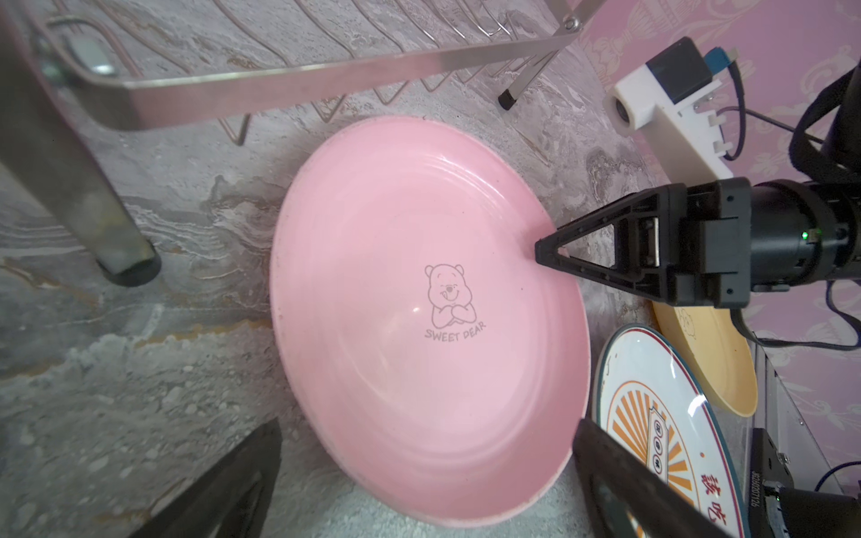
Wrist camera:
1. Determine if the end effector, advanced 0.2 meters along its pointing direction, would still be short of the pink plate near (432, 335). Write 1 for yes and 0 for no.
0
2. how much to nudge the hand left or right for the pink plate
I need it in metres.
right: 0.004
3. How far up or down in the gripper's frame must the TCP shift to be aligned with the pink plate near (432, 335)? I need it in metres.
down: 0.022
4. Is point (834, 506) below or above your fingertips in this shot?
below
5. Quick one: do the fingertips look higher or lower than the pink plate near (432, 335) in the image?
lower
